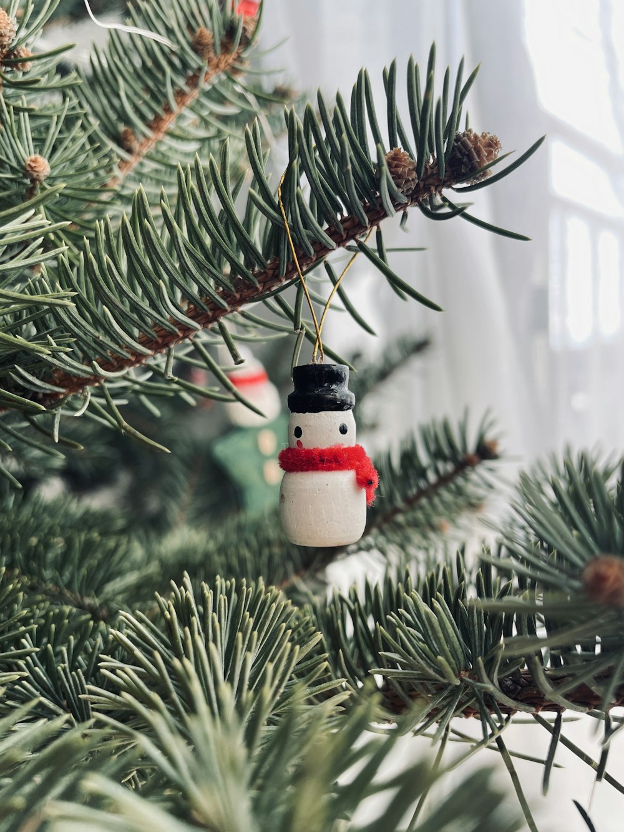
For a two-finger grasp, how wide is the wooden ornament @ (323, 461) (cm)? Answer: 2.0 cm
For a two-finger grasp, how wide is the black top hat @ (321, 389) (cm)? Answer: 1.2 cm
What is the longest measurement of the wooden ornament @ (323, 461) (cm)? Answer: 4.0 cm
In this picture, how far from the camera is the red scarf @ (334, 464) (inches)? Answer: 7.9 in
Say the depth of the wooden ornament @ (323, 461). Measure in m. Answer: 0.201 m
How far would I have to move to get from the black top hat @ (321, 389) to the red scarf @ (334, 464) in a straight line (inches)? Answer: 0.7 in
